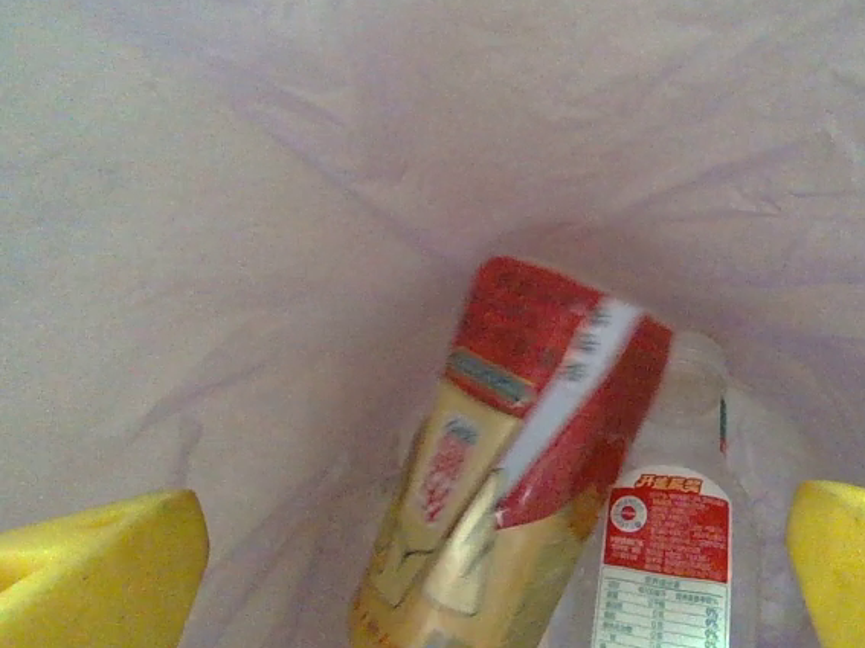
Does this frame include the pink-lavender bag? Yep.
